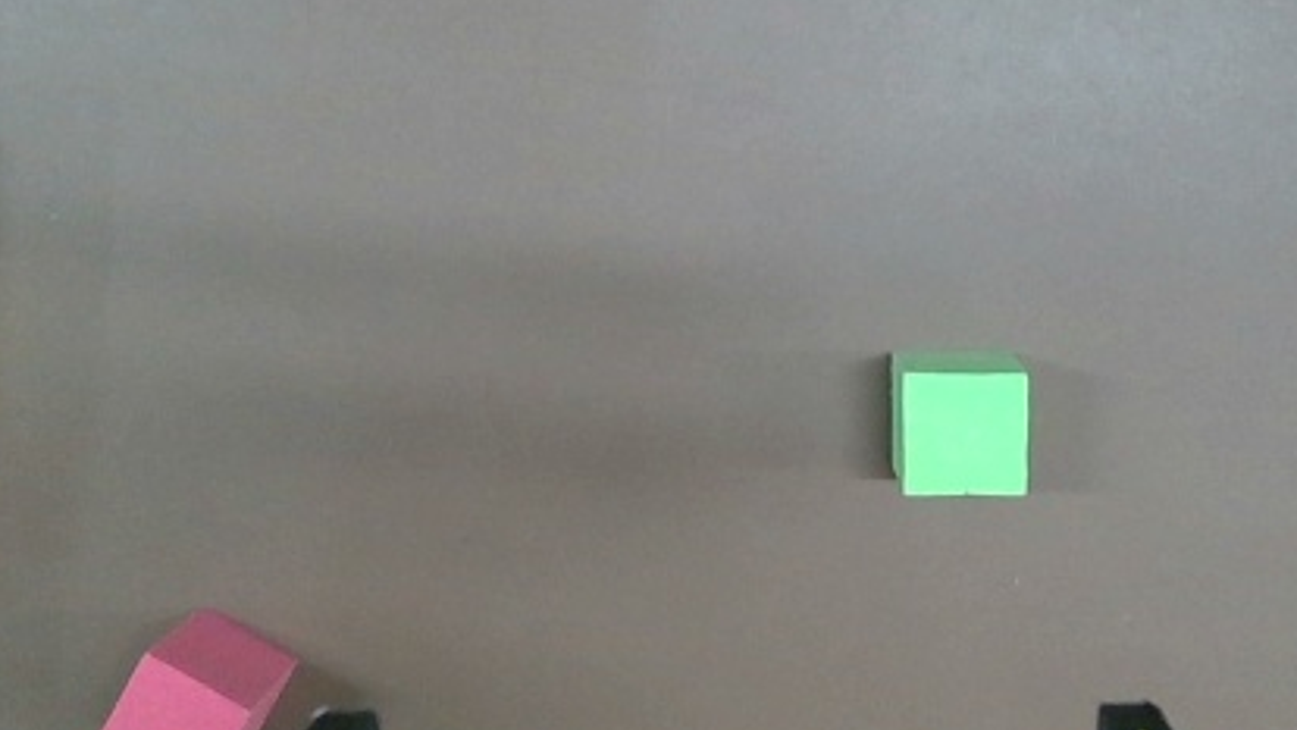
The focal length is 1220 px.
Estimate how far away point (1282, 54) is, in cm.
60.4
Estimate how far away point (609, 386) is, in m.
0.63
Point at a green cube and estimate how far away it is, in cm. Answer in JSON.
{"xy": [960, 402], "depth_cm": 56.9}
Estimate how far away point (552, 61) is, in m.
0.61
